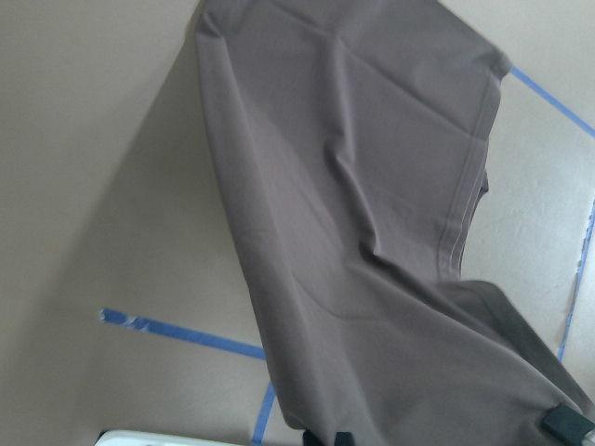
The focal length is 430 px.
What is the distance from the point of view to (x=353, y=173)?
0.42 meters

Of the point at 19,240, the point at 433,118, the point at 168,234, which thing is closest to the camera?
the point at 19,240

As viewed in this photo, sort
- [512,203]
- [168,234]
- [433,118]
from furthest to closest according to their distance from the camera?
[512,203]
[433,118]
[168,234]

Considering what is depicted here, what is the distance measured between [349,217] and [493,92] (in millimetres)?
248

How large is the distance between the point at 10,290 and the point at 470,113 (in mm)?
477

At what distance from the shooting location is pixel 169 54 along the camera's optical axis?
0.35 meters

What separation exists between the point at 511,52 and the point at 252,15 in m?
0.33

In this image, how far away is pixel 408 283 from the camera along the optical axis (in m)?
0.44

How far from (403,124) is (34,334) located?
1.252 feet

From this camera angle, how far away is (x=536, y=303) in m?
0.55

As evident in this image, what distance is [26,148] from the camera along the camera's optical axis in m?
0.31

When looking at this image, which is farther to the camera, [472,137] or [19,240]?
[472,137]

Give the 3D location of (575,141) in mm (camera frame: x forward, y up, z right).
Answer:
(576, 112, 370)

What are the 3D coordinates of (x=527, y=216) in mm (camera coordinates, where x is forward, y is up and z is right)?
(539, 11, 287)

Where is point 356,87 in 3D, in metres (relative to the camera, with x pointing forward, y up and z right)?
(0.428, 0.136, 0.058)

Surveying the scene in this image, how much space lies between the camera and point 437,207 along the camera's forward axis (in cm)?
47.5

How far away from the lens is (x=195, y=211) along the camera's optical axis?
365mm

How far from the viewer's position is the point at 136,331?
34.7 centimetres

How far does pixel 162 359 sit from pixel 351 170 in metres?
0.24

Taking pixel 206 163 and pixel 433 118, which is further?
pixel 433 118

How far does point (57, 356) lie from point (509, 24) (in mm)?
586

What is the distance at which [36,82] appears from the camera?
314 mm
